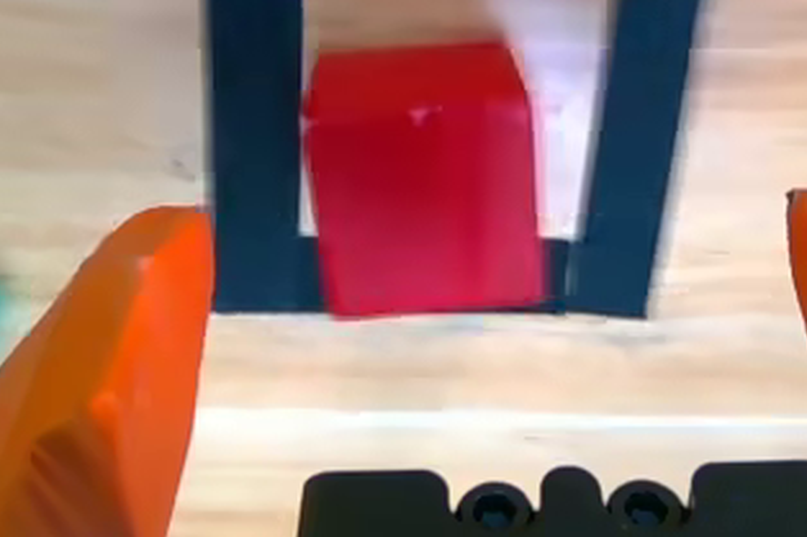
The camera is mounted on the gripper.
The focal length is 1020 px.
A gripper closing on the red cube at [417, 132] needs an opening of about 39 mm.
From the lens, the red cube at [417, 132] is about 174 mm away.
